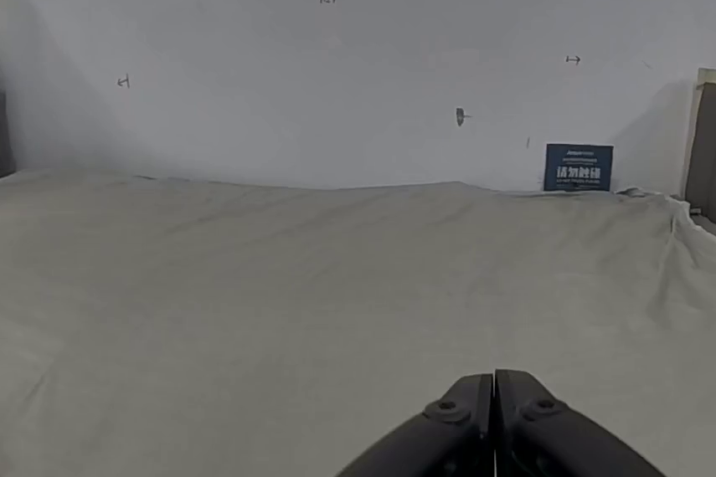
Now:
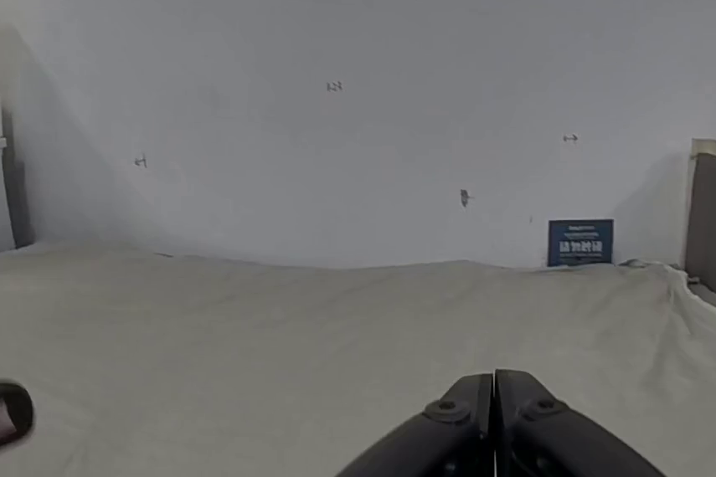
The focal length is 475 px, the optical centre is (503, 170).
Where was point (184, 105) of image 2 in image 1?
[169, 22]
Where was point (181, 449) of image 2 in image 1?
[154, 376]
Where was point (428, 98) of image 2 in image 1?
[425, 12]
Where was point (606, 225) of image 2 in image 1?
[605, 152]
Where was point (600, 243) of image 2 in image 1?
[598, 169]
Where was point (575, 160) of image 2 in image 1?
[576, 83]
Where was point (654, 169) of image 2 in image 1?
[657, 97]
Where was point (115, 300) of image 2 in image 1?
[94, 225]
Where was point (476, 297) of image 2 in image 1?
[470, 219]
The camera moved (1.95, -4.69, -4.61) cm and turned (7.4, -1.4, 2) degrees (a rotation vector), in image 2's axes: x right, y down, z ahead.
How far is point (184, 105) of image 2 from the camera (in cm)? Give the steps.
In image 1: (169, 22)
Lens distortion: too large to triangulate
Depth ~ 114.9 cm
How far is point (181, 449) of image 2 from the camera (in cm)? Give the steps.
In image 1: (154, 376)
Lens distortion: too large to triangulate
Depth ~ 45.4 cm
